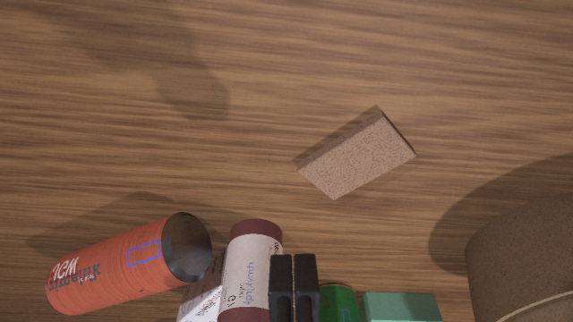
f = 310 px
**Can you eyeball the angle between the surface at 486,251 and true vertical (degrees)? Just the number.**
14

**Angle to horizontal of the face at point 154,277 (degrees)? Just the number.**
18

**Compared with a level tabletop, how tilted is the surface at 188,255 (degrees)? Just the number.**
90

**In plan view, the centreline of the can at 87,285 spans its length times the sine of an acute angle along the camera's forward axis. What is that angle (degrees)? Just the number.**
28

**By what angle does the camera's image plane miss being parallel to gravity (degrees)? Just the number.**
47

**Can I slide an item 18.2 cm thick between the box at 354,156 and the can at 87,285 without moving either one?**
No

